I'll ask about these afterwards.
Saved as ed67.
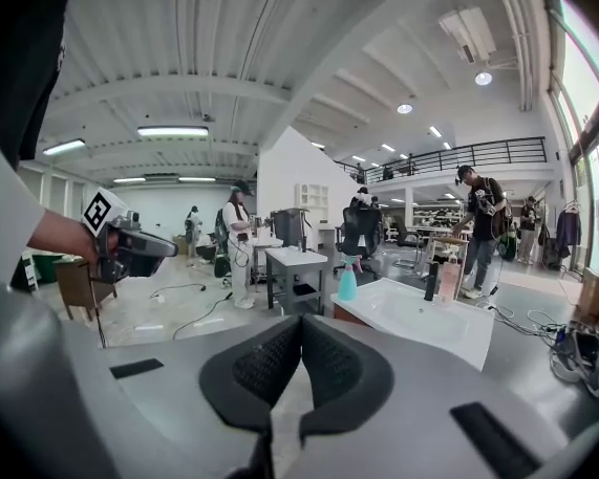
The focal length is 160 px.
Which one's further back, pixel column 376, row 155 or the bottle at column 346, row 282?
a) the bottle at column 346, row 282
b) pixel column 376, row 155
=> b) pixel column 376, row 155
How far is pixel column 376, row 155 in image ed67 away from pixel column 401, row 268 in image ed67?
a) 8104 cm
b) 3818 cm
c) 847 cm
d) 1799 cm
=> c) 847 cm
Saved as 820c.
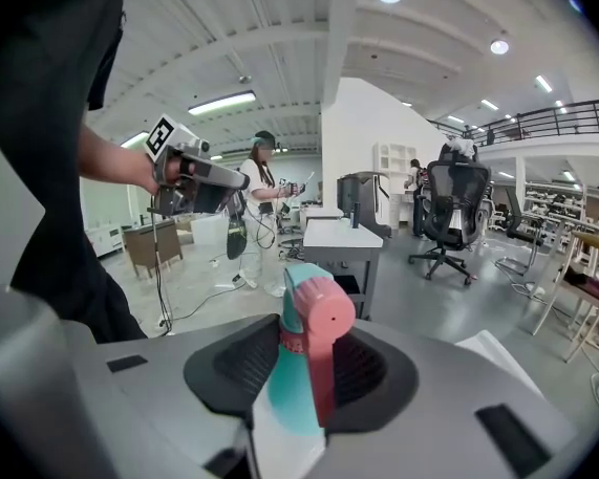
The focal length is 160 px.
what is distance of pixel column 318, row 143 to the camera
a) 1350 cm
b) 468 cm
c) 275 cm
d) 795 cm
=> b) 468 cm
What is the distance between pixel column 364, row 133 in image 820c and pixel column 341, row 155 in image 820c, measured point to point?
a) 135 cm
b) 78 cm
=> b) 78 cm
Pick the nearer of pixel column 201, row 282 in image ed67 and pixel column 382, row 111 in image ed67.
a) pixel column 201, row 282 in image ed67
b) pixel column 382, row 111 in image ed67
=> a) pixel column 201, row 282 in image ed67
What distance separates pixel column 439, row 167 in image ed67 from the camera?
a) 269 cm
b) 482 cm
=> b) 482 cm
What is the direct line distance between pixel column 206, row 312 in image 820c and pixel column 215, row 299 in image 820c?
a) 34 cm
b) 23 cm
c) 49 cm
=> b) 23 cm
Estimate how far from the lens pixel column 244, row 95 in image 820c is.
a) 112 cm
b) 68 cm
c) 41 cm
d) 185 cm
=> d) 185 cm
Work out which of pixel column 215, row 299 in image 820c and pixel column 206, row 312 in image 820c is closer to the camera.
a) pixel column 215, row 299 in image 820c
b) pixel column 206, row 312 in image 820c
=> b) pixel column 206, row 312 in image 820c
